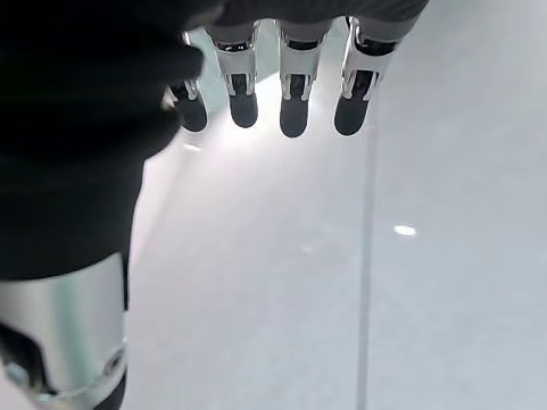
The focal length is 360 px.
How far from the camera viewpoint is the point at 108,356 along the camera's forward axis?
71mm

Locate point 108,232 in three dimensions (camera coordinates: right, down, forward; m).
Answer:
(-0.031, 0.005, 0.066)

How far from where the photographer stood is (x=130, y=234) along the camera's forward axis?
72 mm

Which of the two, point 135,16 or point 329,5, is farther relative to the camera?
point 329,5

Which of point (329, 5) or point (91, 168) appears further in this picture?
point (329, 5)

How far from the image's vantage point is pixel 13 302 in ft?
0.202

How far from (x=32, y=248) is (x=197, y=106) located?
140 mm

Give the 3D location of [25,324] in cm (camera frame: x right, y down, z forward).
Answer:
(-4.4, 2.1, 6.3)

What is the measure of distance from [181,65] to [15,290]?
0.048m

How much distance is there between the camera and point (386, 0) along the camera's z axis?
81mm

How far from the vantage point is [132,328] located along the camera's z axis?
1.038 metres

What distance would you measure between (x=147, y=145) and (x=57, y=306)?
33mm

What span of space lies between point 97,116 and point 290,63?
0.118 metres

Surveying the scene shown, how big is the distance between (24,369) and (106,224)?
31 millimetres

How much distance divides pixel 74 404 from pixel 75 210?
0.039 m

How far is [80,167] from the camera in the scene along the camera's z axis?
0.187ft

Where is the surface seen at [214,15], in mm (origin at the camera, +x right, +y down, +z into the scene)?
(-10, -33, 64)

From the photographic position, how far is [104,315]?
0.225 ft

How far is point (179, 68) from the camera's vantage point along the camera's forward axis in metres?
0.061

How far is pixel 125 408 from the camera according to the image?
2.831 ft
